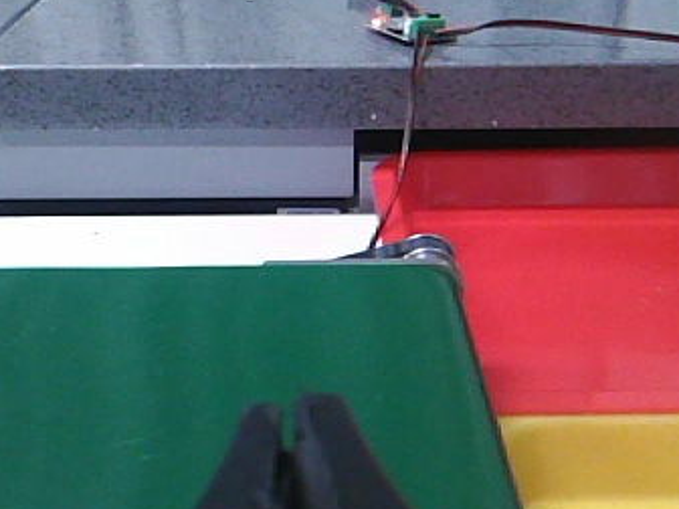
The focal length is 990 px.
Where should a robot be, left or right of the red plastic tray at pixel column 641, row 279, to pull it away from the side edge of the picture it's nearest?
left
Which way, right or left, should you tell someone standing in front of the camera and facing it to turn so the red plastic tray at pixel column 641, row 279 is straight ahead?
left
